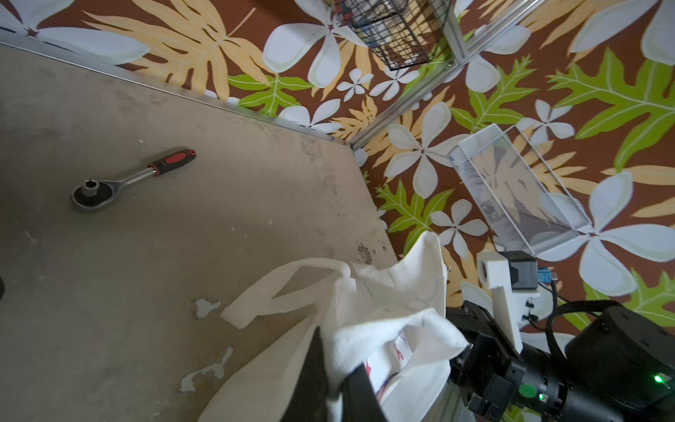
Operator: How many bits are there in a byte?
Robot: Eight bits
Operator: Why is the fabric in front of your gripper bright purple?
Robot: It isn't purple; it's white.
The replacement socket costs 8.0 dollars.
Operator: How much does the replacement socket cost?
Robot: 8.0 dollars
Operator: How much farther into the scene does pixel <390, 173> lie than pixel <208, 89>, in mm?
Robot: around 342 mm
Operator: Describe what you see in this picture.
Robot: A worn grey-brown surface holds a ratchet and some crumpled white fabric in front of my gripper, with wire baskets, a black robot arm and a colourful floral and leaf pattern beyond it.
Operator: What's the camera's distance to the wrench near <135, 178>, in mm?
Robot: around 293 mm
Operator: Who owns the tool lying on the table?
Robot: I can't tell who owns it from the photo.
